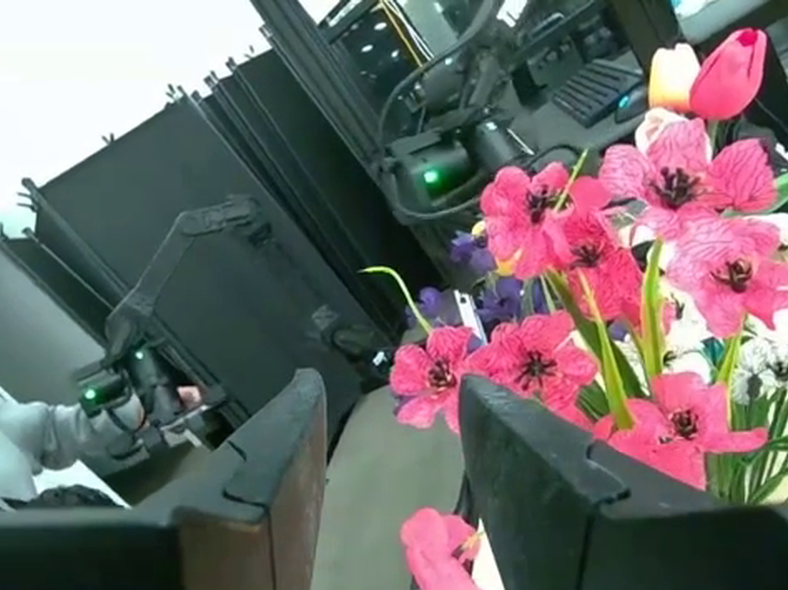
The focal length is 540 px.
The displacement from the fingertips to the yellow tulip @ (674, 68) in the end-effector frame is 0.194 m to the right, 0.074 m up and 0.270 m forward.
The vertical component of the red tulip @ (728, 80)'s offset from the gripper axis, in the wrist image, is 0.066 m up.
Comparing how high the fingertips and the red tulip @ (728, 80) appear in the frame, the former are lower.
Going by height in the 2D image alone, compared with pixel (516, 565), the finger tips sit higher.
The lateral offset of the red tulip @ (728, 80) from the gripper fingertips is 0.196 m to the right.
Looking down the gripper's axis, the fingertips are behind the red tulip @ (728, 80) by 0.218 m.
